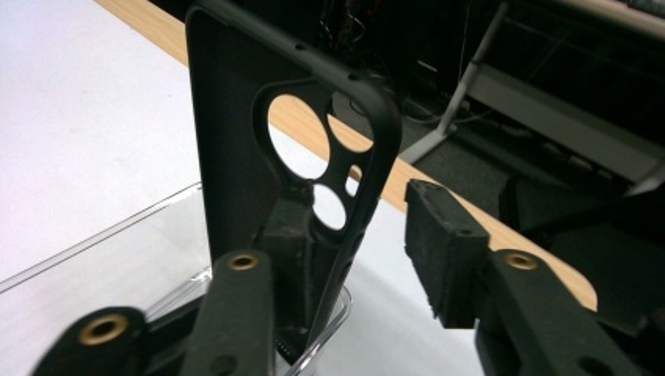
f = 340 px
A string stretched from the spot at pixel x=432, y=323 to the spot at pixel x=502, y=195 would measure 26.5 inches.
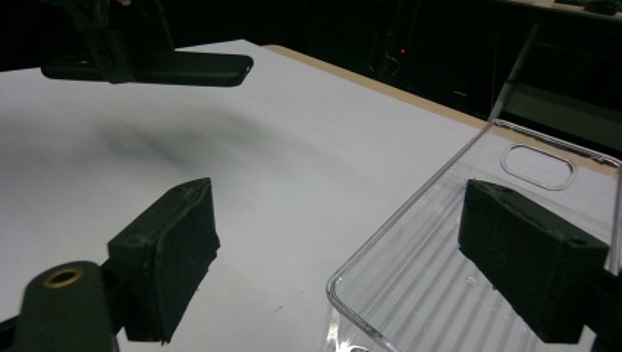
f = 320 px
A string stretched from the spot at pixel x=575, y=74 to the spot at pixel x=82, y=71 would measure 70.9 inches.
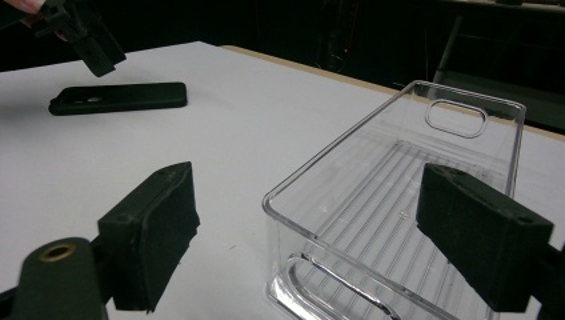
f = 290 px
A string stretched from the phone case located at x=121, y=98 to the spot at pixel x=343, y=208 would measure 12.8 inches.
